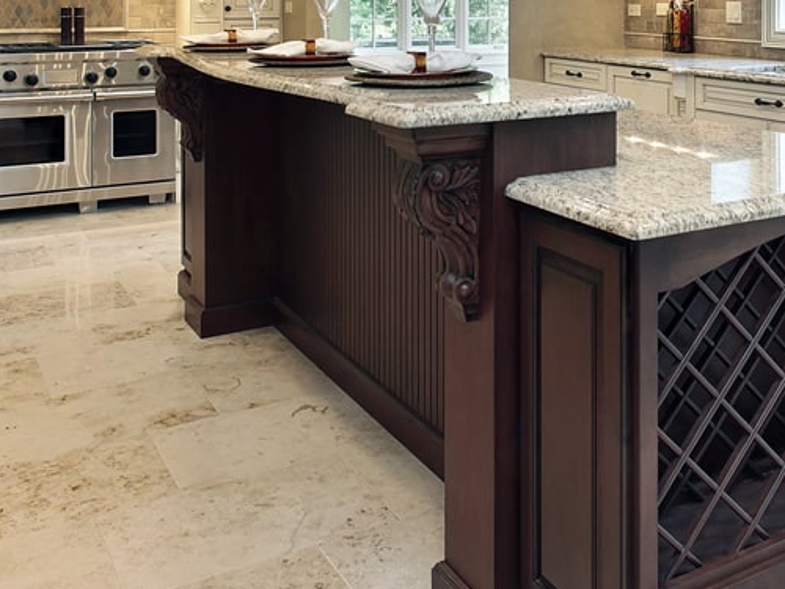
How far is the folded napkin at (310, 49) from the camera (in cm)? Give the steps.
Endpoints: (255, 52), (354, 50)
Physical size ~ 31.3 cm
Size in pixels = sqrt((354 - 255)**2 + (52 - 50)**2) = 99 px
Focal length ~ 1060 px
Depth = focal length * physical size / size in pixels = 1060 * 31.3 / 99 = 335.1 cm
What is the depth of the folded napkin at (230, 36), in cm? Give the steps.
Endpoints: (183, 38), (278, 36)
Physical size ~ 35.0 cm
Size in pixels = sqrt((278 - 183)**2 + (38 - 36)**2) = 95 px
Depth = focal length * physical size / size in pixels = 1060 * 35.0 / 95 = 390.5 cm
